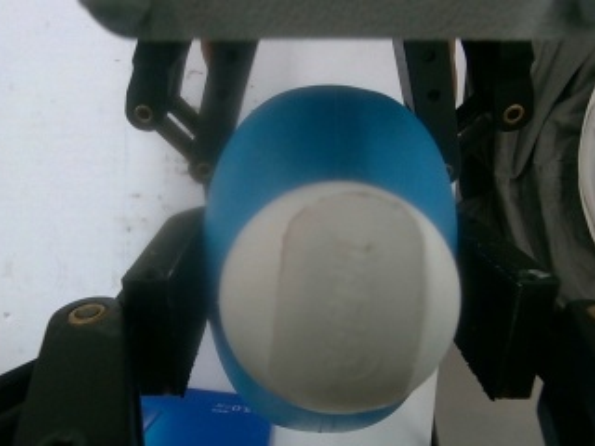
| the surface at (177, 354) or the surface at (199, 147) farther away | the surface at (199, 147) |
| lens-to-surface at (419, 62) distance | 4 in |
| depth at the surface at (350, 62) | 14 in |
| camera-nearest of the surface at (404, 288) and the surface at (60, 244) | the surface at (404, 288) |
